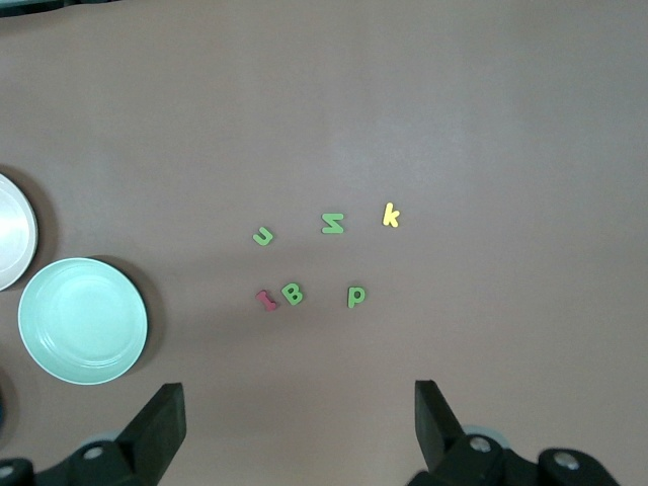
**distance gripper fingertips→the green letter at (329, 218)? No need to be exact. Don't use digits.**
four hundred thirty-four millimetres

